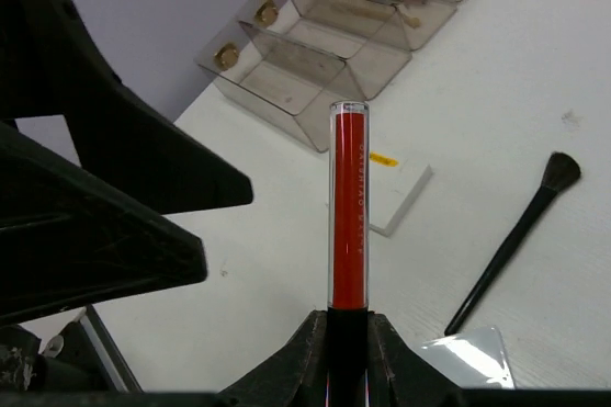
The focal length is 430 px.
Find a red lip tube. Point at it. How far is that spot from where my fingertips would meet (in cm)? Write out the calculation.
Where the fingertips would meet: at (347, 322), depth ≈ 14.9 cm
Red lip tube: at (347, 313), depth ≈ 13.9 cm
Ahead = object depth - fingertip depth = 13.9 - 14.9 = -1.0 cm
Right of the fingertips ≈ 0.0 cm
Down from the fingertips ≈ -0.4 cm
Distance = √(ahead² + right² + down²) = √((-1.0)² + 0.0² + (-0.4)²) = 1.1 cm
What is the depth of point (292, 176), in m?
0.469
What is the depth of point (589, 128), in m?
0.354
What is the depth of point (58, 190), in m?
0.109
